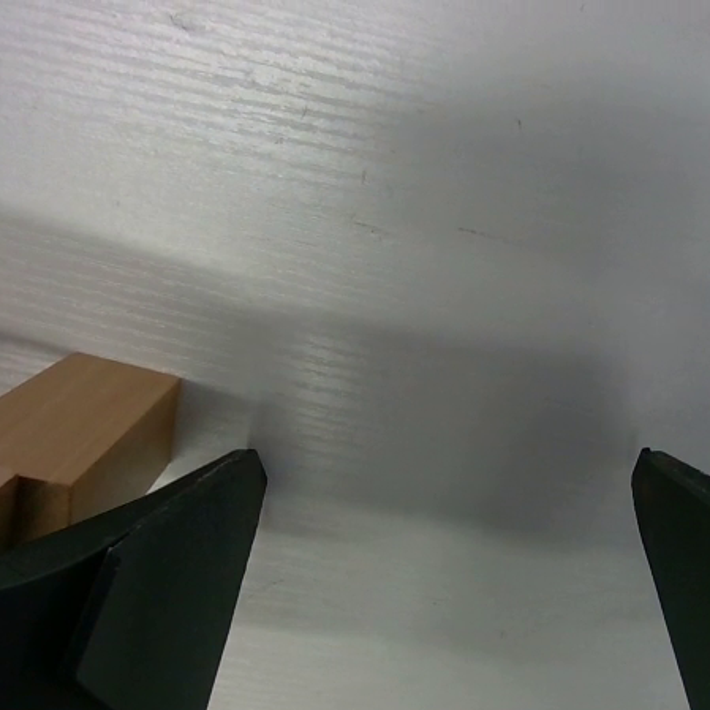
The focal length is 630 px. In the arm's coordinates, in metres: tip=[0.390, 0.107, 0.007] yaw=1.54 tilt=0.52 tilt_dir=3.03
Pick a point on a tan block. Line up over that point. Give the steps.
Tan block: pixel (59, 441)
Where the gripper would land: (443, 459)
Gap right in the picture ≈ -0.069 m
Gap up in the picture ≈ 0.023 m
Picture right, in the arm's axes = (cos(yaw), sin(yaw)) = (cos(1.54), sin(1.54)) = (0.031, 1.000)
Picture up, in the arm's axes = (-sin(yaw), cos(yaw)) = (-1.000, 0.031)
Move = gap right * picture right + gap up * picture up = -0.069 * (0.031, 1.000) + 0.023 * (-1.000, 0.031) = (-0.025, -0.068) m
Goal = tip + move = (0.390, 0.107) + (-0.025, -0.068) = (0.365, 0.039) m
Distance to move = sqrt((-0.025)^2 + (-0.068)^2) = 0.072 m
Lined up before the move (within 0.02 m)? 0.072 >= 0.02, so no
